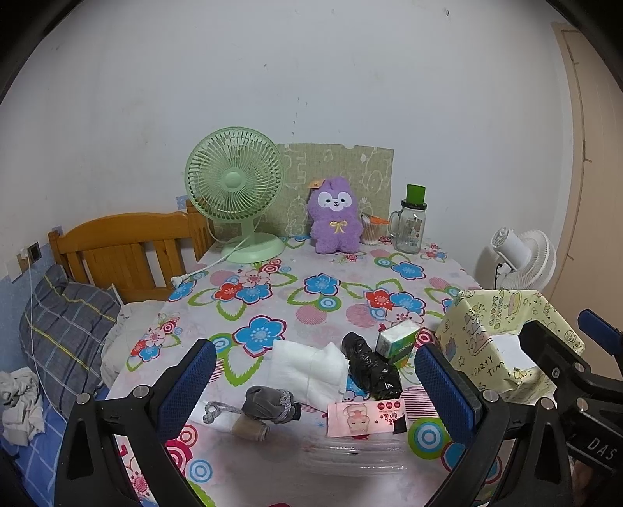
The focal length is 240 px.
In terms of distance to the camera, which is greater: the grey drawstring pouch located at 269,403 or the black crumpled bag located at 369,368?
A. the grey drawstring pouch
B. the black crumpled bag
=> B
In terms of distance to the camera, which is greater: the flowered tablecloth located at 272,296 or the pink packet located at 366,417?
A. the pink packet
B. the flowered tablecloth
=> B
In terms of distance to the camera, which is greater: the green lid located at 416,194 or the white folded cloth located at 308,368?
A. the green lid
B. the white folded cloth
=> A
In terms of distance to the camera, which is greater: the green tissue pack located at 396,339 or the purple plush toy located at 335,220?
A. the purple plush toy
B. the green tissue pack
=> A
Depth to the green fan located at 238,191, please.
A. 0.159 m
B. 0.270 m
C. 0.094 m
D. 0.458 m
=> D
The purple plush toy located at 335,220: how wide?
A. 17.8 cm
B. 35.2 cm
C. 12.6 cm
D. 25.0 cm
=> C
